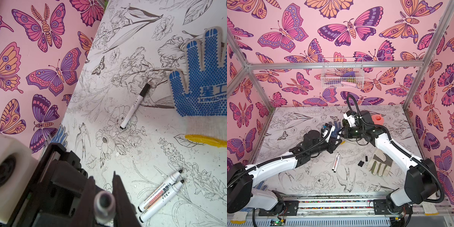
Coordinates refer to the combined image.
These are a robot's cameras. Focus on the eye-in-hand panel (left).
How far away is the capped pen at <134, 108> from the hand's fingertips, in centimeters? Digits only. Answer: 27.7
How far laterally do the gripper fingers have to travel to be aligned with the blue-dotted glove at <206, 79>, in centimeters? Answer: 20.7 to the right
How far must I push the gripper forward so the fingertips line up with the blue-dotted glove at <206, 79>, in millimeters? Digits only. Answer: 188
